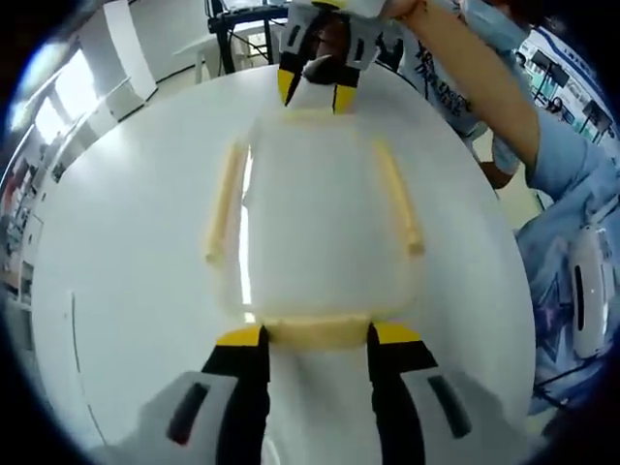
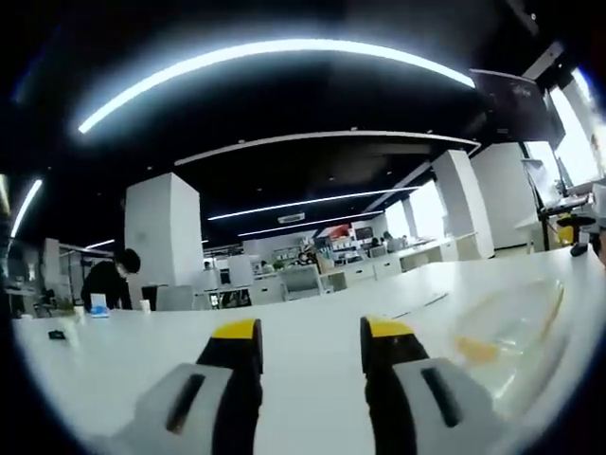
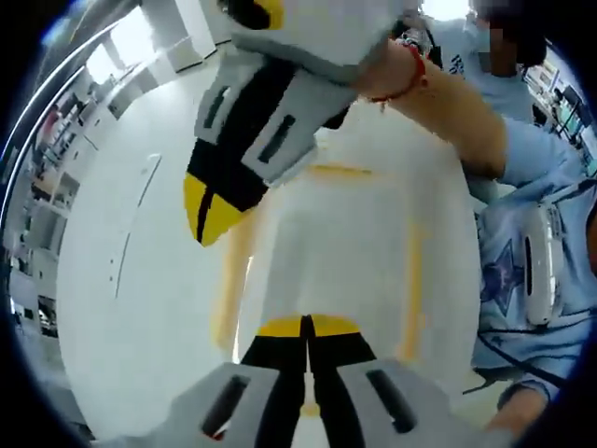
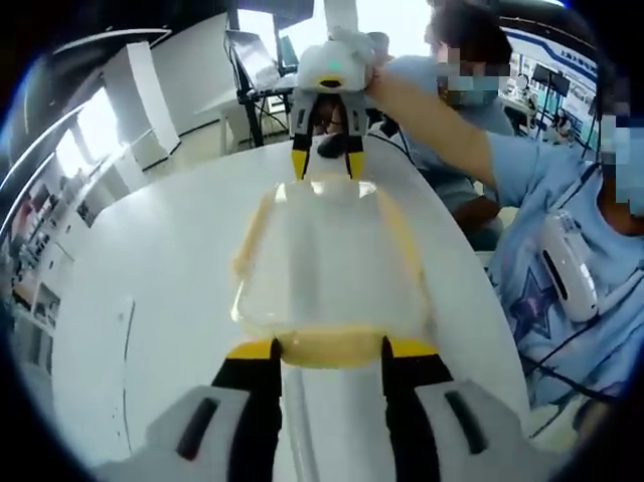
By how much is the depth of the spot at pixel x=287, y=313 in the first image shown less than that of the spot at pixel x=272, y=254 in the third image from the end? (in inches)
193.5 inches
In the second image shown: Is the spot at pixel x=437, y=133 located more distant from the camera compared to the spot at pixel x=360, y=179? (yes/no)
No
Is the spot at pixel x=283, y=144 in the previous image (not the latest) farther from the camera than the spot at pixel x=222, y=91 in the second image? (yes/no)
No
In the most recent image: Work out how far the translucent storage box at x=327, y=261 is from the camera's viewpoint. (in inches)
10.0 inches
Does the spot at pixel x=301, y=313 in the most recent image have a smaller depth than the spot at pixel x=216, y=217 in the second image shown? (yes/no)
Yes
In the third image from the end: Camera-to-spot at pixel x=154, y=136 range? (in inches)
76.8 inches
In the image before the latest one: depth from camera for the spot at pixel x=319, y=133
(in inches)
11.1 inches
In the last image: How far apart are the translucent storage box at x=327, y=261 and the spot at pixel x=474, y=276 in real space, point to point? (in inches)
7.9 inches
